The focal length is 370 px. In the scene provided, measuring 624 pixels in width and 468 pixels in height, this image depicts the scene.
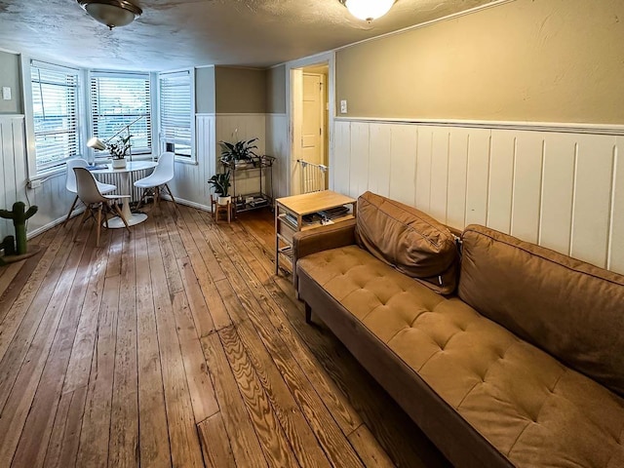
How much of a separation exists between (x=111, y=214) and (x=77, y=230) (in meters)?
0.67

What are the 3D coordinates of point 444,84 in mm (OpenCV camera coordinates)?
(835, -946, 2318)

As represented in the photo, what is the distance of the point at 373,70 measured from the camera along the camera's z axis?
2.92 m

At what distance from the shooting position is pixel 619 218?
1572 millimetres

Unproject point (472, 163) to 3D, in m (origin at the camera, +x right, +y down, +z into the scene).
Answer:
(0.95, -0.42, 2.17)

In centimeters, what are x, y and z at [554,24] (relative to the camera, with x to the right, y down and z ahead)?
(114, -99, 173)

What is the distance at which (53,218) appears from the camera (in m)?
4.66

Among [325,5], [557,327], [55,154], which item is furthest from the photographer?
[55,154]

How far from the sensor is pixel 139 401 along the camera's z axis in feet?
6.10

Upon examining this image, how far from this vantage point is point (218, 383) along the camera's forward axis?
1.99m

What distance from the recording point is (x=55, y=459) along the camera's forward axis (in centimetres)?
154

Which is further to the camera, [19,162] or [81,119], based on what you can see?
[81,119]

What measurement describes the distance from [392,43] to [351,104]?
2.11 feet

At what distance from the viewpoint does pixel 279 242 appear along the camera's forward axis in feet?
11.8

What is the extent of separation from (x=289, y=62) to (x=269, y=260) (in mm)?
2499

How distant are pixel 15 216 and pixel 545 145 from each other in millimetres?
4421

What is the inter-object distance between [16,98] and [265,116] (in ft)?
9.44

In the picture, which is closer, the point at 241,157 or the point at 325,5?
the point at 325,5

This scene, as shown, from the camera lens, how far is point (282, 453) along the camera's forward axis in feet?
5.18

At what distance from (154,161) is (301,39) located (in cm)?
387

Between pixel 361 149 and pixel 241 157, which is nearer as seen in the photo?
pixel 361 149

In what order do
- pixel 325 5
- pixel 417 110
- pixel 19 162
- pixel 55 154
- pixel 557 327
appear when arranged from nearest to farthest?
1. pixel 557 327
2. pixel 325 5
3. pixel 417 110
4. pixel 19 162
5. pixel 55 154

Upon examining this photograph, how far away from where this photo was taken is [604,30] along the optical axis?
5.16 ft
